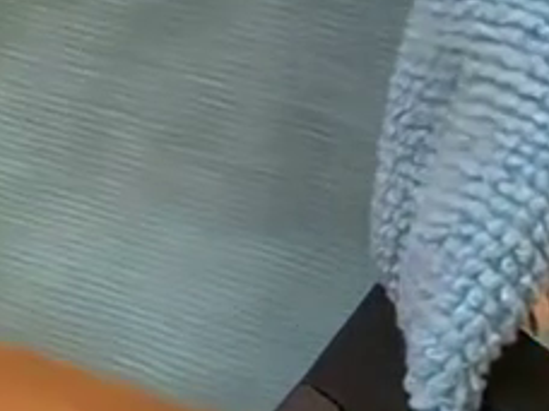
camera-to-spot at [157, 258] distance: 19 centimetres.
camera depth of the spot at [384, 342]: 8 centimetres.
range delta the spot at [92, 332] minus the spot at [502, 359]: 13 centimetres.
camera depth of the spot at [104, 128]: 19 centimetres.
